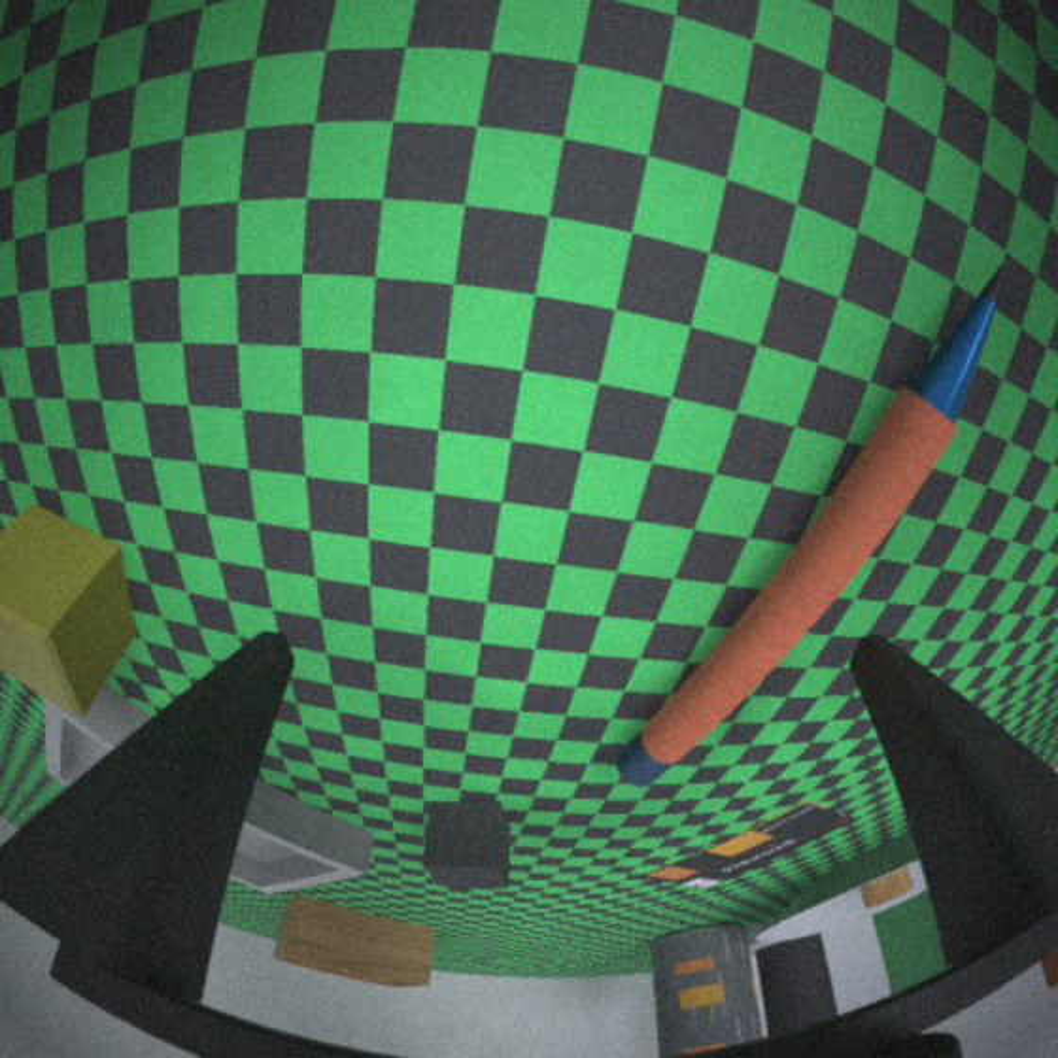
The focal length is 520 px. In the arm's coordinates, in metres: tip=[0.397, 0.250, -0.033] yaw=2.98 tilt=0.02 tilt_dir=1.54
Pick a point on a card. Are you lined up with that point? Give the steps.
Card: at (754, 847)
Spot straight below the gripper: (584, 609)
Error right in the picture ≈ 0.089 m
Error up in the picture ≈ -0.144 m
Picture right, in the arm's axes = (cos(yaw), sin(yaw)) = (cos(2.98), sin(2.98)) = (-0.987, 0.161)
Picture up, in the arm's axes = (-sin(yaw), cos(yaw)) = (-0.161, -0.987)
Move = error right · picture right + error up · picture up = 0.089 · (-0.987, 0.161) + (-0.144) · (-0.161, -0.987) = (-0.065, 0.156) m
New position = tip + move = (0.397, 0.250) + (-0.065, 0.156) = (0.332, 0.406) m
Distance to move = √((-0.065)² + 0.156²) = 0.169 m
Lined up (within 0.02 m)? 0.169 ≥ 0.02, so no
